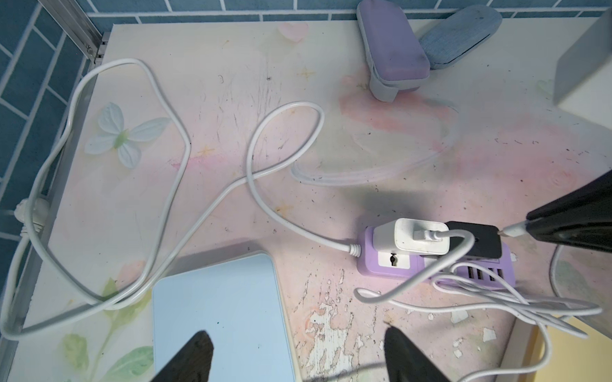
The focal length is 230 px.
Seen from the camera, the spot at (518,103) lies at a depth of 38 cm.
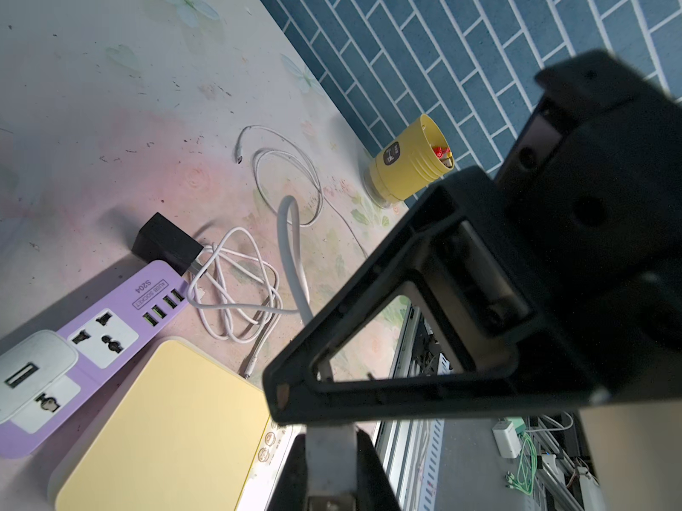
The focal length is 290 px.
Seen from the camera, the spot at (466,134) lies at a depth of 69 cm.
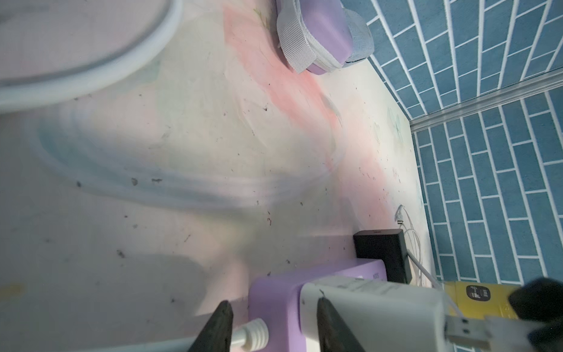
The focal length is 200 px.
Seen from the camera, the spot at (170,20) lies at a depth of 12 cm.
